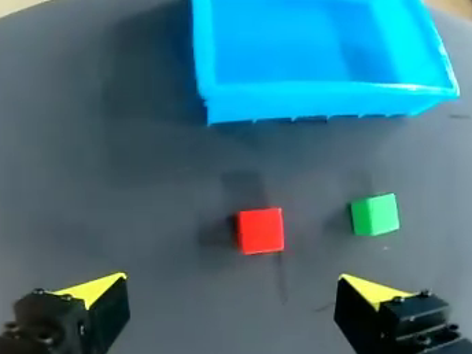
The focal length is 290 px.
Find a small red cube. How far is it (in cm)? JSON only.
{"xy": [260, 229], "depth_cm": 19.8}
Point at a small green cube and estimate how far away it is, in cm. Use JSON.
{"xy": [375, 214], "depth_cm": 20.7}
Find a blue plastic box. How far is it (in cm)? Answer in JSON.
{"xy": [310, 30], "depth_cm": 26.2}
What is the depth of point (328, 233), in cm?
23.0
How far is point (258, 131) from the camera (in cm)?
24.1
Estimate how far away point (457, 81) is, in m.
0.284
